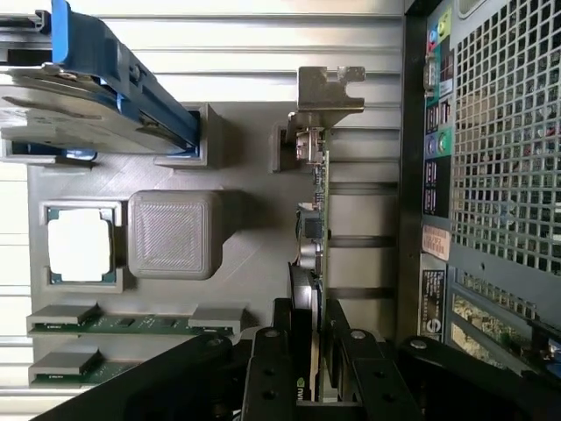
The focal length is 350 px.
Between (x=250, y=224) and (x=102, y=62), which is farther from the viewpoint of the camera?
(x=250, y=224)

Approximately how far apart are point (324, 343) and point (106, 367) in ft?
0.65

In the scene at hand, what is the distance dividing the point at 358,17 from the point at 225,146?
13.4 cm

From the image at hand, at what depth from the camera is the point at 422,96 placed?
0.763 feet

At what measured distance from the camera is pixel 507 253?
0.490 ft

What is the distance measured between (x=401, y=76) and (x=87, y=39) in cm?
20.6

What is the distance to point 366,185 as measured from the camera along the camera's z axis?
25.7 centimetres

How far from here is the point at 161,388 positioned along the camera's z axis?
83 mm

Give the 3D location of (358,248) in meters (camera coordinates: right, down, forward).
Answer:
(0.060, 0.026, 0.260)

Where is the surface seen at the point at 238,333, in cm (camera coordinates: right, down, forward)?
(-2.8, 8.1, 23.5)

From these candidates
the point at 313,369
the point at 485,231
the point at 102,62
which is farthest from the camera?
the point at 485,231

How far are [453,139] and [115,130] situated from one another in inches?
7.08

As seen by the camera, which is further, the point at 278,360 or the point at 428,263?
the point at 428,263

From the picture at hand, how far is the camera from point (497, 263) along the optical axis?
156 millimetres

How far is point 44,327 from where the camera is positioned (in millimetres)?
236

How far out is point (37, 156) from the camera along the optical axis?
0.703ft

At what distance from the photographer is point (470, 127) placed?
0.18 meters

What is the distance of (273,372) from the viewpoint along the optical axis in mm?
85

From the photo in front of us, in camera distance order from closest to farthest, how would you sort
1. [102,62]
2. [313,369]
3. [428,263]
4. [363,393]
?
[363,393] → [102,62] → [313,369] → [428,263]

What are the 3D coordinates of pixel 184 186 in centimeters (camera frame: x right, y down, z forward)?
(-6.9, -2.0, 25.1)

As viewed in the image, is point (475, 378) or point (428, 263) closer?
point (475, 378)

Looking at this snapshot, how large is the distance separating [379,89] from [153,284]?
0.22 metres

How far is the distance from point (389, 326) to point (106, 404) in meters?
0.23
